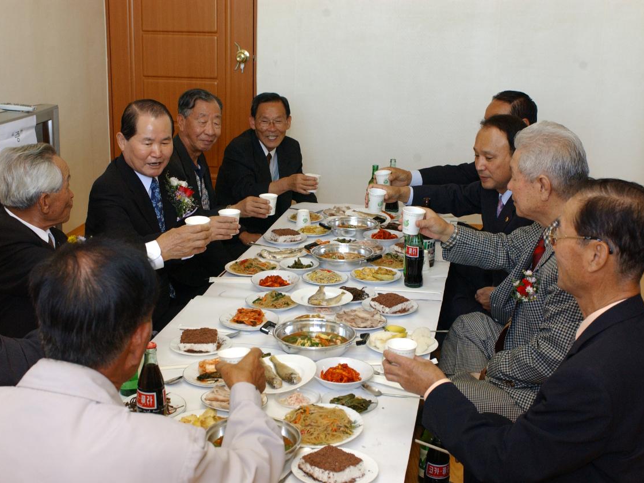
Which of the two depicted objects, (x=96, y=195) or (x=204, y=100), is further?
(x=204, y=100)

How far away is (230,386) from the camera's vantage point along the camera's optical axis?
1.60 m

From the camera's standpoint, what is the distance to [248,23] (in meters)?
6.64

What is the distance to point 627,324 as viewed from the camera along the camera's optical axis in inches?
64.3

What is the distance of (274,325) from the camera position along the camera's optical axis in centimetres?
243

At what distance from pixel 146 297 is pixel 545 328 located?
139 cm

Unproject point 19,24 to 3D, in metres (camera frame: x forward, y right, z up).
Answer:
(5.13, -2.26, 1.63)

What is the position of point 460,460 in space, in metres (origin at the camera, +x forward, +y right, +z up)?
(1.74, 0.35, -0.55)

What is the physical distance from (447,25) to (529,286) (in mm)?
4489

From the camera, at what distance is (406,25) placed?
6.45 metres

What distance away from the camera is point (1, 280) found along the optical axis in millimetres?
2386

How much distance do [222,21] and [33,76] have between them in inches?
78.5

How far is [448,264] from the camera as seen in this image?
333 cm

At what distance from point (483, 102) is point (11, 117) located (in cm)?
428

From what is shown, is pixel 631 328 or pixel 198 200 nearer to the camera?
pixel 631 328

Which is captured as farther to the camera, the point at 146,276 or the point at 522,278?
the point at 522,278

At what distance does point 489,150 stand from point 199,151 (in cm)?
176

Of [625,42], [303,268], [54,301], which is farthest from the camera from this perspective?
[625,42]

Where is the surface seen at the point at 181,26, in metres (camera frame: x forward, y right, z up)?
(6.71, -1.37, 2.10)

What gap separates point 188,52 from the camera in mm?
6778

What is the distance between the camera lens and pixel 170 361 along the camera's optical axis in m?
2.17

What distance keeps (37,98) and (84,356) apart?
15.7 ft

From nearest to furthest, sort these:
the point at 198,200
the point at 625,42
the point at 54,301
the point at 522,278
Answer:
the point at 54,301, the point at 522,278, the point at 198,200, the point at 625,42
